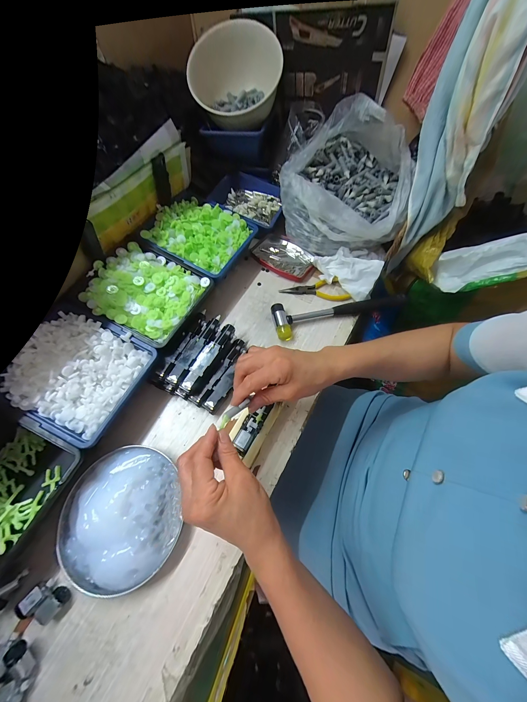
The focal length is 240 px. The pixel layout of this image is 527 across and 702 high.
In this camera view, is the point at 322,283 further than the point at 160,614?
Yes

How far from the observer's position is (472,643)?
139mm

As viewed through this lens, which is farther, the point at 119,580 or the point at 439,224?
the point at 439,224

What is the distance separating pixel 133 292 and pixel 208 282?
11.2cm

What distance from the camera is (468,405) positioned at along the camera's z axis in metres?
0.219

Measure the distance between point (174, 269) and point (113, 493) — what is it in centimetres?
31.8

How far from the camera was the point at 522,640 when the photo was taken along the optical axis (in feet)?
0.405

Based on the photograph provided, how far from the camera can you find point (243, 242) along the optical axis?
43.3 cm

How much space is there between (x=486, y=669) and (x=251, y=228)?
0.532 meters

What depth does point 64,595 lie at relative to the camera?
26.0cm

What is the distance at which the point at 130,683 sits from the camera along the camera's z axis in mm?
237

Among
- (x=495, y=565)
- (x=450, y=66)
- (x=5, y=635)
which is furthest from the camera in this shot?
(x=450, y=66)

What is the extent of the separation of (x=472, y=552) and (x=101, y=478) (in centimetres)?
36.9

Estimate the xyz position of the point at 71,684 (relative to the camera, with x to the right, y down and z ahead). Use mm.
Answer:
(-190, 331, 239)

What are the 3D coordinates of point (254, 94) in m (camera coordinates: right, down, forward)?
(-0.018, -0.504, 0.472)

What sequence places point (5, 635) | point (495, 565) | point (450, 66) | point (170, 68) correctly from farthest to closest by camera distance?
point (170, 68) → point (450, 66) → point (5, 635) → point (495, 565)

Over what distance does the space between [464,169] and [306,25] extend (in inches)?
13.32

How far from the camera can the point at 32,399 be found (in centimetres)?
29.1

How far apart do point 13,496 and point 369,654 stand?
1.403 feet

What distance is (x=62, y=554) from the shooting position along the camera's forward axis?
10.69 inches

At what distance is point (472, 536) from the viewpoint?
0.173 m

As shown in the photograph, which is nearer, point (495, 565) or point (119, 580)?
point (495, 565)

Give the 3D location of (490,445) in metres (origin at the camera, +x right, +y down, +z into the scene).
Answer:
(0.179, 0.074, 0.189)
